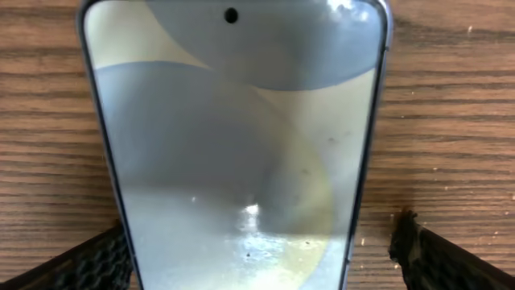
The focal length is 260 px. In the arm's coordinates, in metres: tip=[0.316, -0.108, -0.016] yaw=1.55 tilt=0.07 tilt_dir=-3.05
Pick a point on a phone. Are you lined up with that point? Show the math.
Phone: pixel (236, 80)
Where the gripper would land: (255, 237)
Error right in the image ~ -0.005 m
Error up in the image ~ 0.056 m
Image right, in the arm's axes = (cos(yaw), sin(yaw)) = (cos(1.55), sin(1.55)) = (0.021, 1.000)
Image up, in the arm's axes = (-sin(yaw), cos(yaw)) = (-1.000, 0.021)
Move = error right * image right + error up * image up = -0.005 * (0.021, 1.000) + 0.056 * (-1.000, 0.021) = (-0.056, -0.004) m
Target = tip + move = (0.316, -0.108) + (-0.056, -0.004) = (0.260, -0.112) m
Distance to move = sqrt((-0.056)**2 + (-0.004)**2) = 0.056 m
Lined up (within 0.02 m)? 0.056 >= 0.02, so no
